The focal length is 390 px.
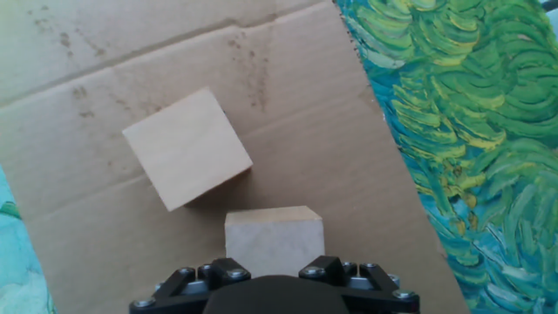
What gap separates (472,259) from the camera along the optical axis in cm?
33.1

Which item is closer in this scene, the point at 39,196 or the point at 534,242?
the point at 39,196

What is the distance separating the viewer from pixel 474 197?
1.101 ft

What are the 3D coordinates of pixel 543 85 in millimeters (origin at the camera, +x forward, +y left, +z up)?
(350, -232, 60)

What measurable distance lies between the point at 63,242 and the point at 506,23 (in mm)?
408

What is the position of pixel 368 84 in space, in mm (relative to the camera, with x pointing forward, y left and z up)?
(329, -72, 58)

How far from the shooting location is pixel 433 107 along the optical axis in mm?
338

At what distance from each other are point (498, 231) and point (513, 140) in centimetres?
7.9

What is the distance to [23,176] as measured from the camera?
29.5cm

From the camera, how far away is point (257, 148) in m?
0.31

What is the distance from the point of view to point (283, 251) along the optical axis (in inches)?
7.83

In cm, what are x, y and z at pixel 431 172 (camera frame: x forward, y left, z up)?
(33.3, -12.6, -1.6)

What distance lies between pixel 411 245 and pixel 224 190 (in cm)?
15.8

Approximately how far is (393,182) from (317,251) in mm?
148

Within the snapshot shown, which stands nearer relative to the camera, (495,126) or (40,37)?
(40,37)

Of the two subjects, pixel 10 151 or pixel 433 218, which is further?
pixel 433 218

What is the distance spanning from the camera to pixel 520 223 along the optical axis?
33.8 centimetres

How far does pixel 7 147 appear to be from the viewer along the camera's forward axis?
0.29m

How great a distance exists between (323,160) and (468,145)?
0.13 m

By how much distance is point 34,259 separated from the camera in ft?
0.97

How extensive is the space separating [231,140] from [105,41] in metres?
0.14
